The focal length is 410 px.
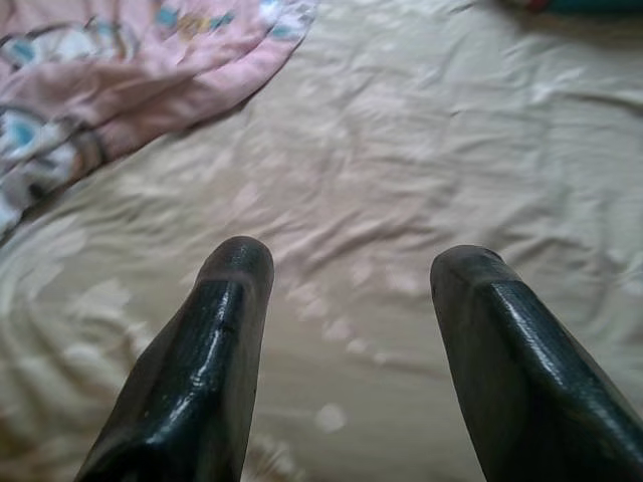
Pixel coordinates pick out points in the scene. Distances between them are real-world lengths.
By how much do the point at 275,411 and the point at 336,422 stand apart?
49mm

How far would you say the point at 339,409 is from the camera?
0.326 metres

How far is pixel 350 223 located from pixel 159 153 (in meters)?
0.250

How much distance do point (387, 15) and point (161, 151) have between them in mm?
526

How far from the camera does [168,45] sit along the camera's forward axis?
58.4 cm

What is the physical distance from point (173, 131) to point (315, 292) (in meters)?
0.288

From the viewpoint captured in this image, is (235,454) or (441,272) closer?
(235,454)

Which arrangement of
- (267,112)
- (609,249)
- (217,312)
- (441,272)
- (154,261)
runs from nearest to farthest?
(217,312), (441,272), (154,261), (609,249), (267,112)

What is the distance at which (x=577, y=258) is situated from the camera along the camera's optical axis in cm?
43.1

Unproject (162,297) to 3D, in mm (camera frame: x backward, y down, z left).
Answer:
(-376, 55, 149)

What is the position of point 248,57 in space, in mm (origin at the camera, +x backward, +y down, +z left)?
(-600, -272, 109)

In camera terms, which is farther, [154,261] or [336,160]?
[336,160]

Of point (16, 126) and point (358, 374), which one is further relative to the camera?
point (16, 126)

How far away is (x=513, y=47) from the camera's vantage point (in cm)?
71.8

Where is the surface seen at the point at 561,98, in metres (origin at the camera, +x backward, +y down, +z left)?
(-0.627, -0.221, -0.377)

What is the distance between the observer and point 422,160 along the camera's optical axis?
0.520m

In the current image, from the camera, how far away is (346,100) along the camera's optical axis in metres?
0.590

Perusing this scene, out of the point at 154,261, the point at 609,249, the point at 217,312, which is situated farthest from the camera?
the point at 609,249

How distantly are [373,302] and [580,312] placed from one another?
0.206 meters

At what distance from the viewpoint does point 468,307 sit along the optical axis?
8.1cm

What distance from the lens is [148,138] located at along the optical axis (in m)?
0.495

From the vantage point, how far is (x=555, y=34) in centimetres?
75.5

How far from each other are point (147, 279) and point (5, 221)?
14.9 cm
